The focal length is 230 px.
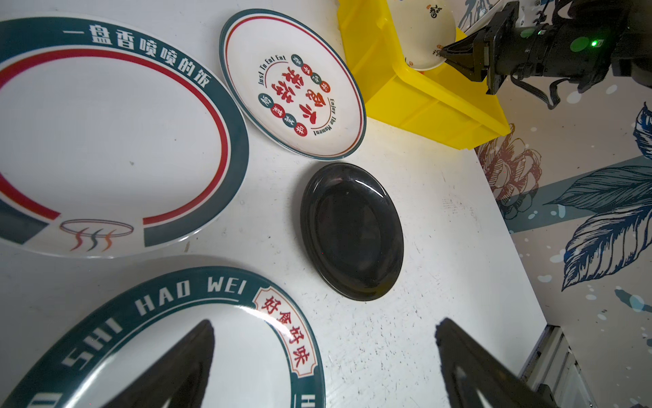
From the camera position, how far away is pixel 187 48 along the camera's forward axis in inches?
9.30

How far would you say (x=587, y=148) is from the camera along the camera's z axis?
0.489 m

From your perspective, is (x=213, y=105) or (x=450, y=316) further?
(x=450, y=316)

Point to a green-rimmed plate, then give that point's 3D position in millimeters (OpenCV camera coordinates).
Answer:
(247, 353), at (-59, 110, 175)

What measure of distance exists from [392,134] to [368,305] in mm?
272

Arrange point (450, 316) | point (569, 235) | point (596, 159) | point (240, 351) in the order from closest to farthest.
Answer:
point (240, 351)
point (450, 316)
point (596, 159)
point (569, 235)

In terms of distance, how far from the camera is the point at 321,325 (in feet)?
0.725

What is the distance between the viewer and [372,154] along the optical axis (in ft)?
1.161

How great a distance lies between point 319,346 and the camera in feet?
0.699

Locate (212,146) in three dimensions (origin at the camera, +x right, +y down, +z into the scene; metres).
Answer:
(-0.103, -0.045, 0.210)

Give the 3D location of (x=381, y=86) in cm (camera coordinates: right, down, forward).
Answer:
(7.8, -14.5, 31.6)

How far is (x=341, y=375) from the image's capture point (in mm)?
216

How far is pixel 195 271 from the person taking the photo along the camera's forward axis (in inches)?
6.40

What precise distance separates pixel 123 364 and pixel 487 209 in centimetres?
64.0

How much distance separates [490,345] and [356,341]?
0.917 feet

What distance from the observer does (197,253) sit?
183mm

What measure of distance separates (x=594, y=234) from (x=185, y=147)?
2.503ft

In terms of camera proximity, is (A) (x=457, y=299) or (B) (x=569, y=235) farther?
(B) (x=569, y=235)
